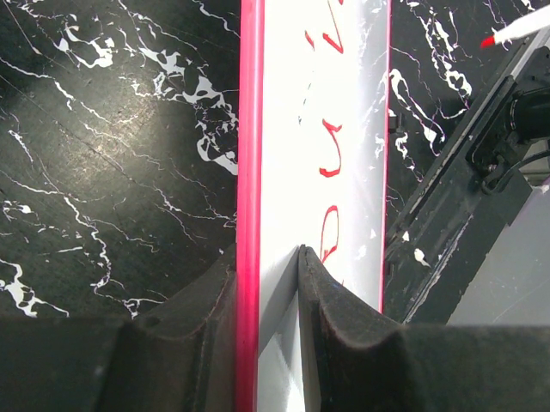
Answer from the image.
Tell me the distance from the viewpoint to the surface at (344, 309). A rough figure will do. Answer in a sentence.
The estimated depth of the surface at (344, 309) from the camera is 0.08 metres.
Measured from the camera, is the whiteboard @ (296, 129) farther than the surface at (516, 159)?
no
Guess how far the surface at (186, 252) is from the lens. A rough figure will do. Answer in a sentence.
In this image, the depth of the surface at (186, 252) is roughly 0.32 metres.
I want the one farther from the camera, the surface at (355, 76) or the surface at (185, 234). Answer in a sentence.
Between the surface at (355, 76) and the surface at (185, 234), the greater distance from the camera belongs to the surface at (185, 234).
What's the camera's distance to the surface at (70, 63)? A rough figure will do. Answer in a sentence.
From where the picture was taken, the surface at (70, 63) is about 0.29 metres away.
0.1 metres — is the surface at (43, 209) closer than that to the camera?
no
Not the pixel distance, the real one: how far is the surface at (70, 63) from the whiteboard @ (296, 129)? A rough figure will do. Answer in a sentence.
A string stretched from the surface at (70, 63) to the whiteboard @ (296, 129) would measure 0.23 metres.
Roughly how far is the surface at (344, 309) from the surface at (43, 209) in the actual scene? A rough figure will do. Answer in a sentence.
The straight-line distance between the surface at (344, 309) and the surface at (43, 209) is 0.28 metres.
